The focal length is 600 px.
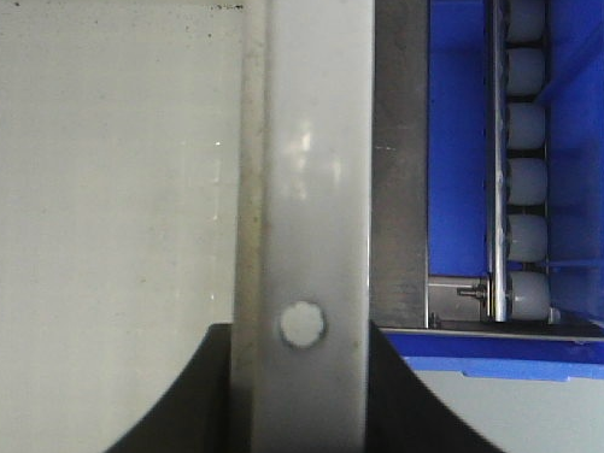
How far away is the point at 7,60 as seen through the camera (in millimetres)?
296

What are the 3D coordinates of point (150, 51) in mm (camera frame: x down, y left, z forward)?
(-88, 76, 293)

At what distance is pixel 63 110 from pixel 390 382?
0.844ft

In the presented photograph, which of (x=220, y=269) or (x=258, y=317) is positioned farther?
(x=220, y=269)

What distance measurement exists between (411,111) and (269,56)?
244 millimetres

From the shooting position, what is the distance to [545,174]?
1.152 feet

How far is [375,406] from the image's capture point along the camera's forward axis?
8.3 centimetres

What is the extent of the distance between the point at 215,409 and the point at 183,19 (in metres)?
0.25

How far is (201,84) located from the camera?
0.961 feet

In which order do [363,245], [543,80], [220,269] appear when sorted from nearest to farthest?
[363,245]
[220,269]
[543,80]

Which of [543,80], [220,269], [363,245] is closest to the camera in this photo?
[363,245]

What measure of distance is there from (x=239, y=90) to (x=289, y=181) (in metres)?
0.22

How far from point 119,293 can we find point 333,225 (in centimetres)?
23.5

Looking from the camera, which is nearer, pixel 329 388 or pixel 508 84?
pixel 329 388

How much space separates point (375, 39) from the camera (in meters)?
0.31

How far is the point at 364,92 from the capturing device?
78mm

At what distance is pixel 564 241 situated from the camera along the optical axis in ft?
1.04

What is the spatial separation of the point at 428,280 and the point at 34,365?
0.20m

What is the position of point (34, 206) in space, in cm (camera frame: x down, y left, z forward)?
(-1.0, 13.3, 29.4)

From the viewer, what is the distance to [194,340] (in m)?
0.29

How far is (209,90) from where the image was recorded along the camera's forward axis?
29.3 cm

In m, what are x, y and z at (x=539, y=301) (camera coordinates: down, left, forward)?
(0.043, -0.136, 0.346)
